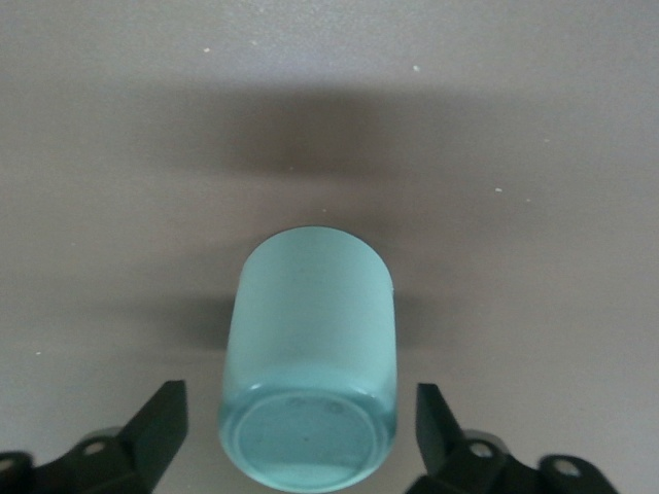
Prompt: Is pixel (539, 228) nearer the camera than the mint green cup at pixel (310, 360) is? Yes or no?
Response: no

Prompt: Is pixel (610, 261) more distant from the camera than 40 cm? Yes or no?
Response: no

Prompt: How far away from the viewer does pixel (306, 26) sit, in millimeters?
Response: 145 mm

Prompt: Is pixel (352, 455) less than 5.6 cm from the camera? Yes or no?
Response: no

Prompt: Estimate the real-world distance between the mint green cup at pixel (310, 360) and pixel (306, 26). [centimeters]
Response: 11.8 cm

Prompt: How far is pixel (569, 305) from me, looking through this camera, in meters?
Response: 0.198 m

